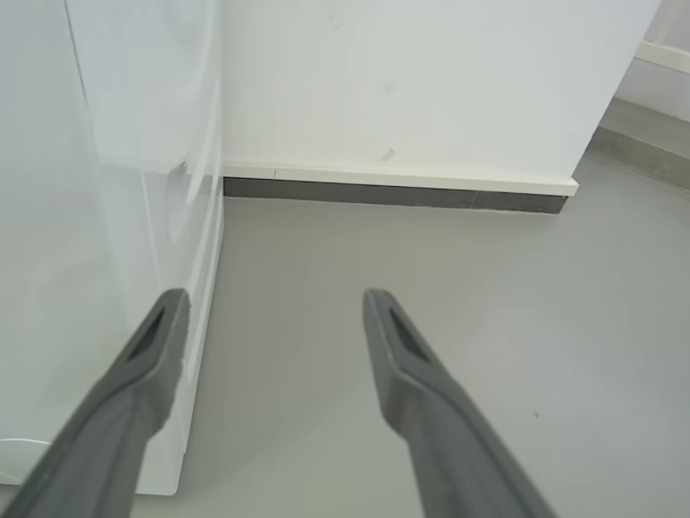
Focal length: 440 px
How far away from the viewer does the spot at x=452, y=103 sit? About 80.0cm.
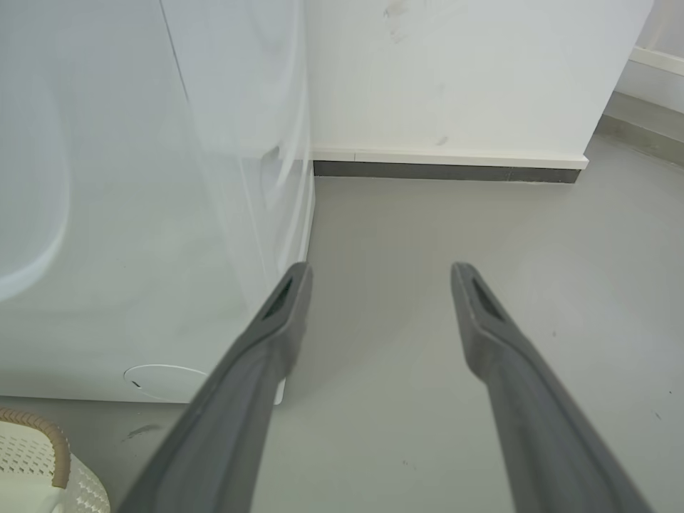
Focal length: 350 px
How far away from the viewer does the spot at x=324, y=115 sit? About 80.6cm.
